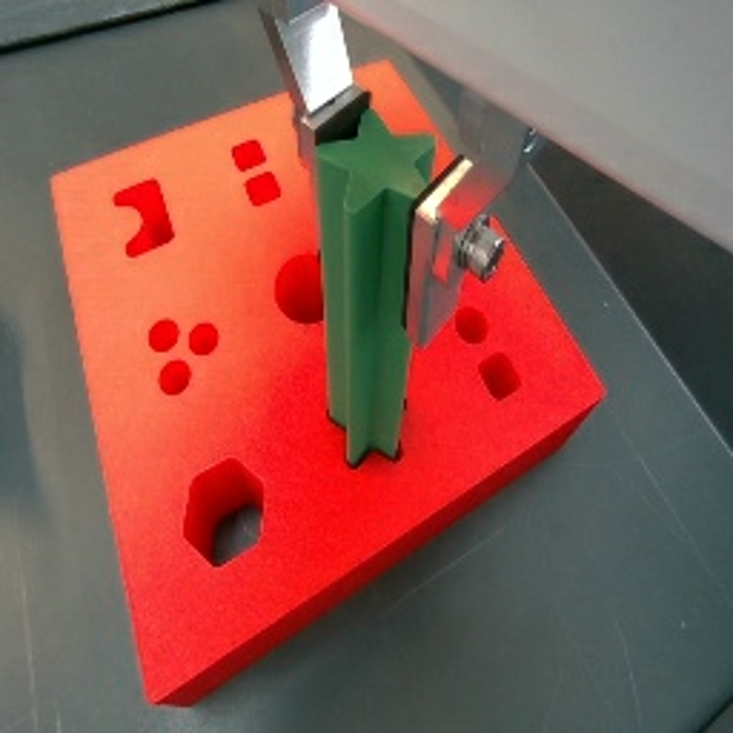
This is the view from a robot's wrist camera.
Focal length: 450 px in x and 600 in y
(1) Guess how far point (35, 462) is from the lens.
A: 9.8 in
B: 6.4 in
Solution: A
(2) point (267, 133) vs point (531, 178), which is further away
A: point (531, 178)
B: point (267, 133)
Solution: A
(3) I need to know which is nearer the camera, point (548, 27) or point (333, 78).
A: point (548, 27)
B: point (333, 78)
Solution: A
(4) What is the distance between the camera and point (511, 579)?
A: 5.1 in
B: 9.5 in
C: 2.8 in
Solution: B
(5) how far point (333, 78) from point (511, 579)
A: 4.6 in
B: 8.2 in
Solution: B
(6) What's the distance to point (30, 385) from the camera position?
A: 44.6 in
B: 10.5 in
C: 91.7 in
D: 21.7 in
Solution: B
